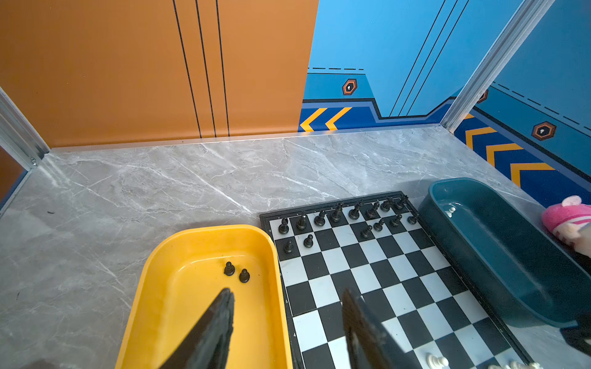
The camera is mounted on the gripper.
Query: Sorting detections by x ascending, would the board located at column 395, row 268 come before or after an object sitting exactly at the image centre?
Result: after
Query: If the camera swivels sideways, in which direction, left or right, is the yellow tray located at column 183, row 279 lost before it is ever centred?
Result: right
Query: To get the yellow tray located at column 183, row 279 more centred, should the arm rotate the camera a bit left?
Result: yes
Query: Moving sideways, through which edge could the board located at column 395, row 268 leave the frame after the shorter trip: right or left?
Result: right
